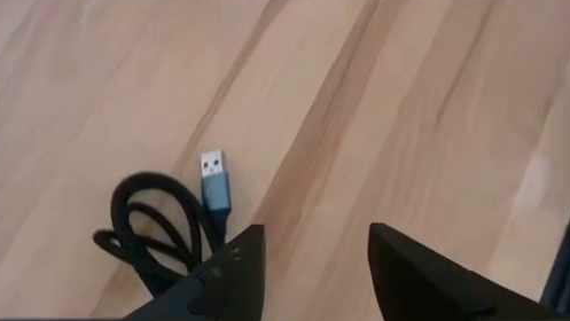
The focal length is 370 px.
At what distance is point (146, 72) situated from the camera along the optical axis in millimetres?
190

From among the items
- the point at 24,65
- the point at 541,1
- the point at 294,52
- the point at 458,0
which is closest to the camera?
the point at 24,65

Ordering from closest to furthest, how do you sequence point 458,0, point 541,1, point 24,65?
1. point 24,65
2. point 458,0
3. point 541,1

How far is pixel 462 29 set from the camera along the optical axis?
24.6cm

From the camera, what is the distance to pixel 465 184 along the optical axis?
0.237 m

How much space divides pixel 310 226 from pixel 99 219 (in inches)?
4.27

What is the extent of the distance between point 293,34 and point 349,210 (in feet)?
0.344

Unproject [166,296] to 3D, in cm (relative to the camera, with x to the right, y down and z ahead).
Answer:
(-2.1, 2.4, 6.4)

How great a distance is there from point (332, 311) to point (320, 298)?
0.40 inches

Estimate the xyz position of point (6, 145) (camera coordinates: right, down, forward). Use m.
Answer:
(-0.129, -0.007, 0.170)

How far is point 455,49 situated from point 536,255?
0.487 ft

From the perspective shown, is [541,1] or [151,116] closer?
[151,116]

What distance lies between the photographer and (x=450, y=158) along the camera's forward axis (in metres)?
0.235

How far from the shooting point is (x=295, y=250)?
0.203 metres

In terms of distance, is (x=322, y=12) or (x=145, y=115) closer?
(x=145, y=115)

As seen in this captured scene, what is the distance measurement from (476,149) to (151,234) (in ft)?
0.671

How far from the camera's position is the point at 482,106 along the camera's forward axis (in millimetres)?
246

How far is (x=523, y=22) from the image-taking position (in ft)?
0.857

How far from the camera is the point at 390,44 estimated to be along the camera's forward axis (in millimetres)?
231

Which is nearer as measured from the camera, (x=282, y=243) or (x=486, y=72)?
(x=282, y=243)

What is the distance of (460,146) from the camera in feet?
0.782

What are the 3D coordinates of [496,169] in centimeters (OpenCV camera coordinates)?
(13.9, 0.6, 24.5)
